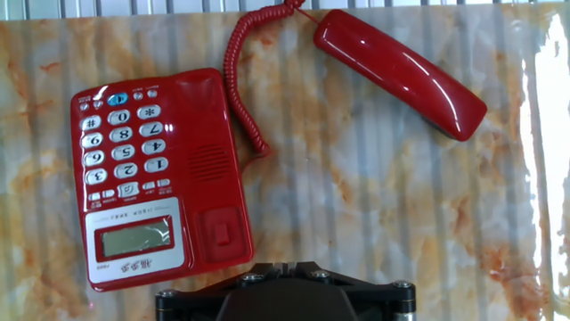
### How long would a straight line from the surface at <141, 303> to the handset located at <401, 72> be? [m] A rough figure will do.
The vector from the surface at <141, 303> to the handset located at <401, 72> has a length of 0.37 metres.

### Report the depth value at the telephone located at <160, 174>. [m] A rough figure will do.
The camera sees the telephone located at <160, 174> at a depth of 0.40 metres.

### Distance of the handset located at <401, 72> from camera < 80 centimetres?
Yes.

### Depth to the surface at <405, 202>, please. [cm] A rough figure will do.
Relative to the camera, the surface at <405, 202> sits at a depth of 45 centimetres.

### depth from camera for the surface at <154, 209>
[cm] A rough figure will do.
From the viewpoint of this photo, the surface at <154, 209> is 40 centimetres away.

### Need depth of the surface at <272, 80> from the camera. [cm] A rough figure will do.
Along the camera's viewing axis, the surface at <272, 80> is 45 centimetres out.

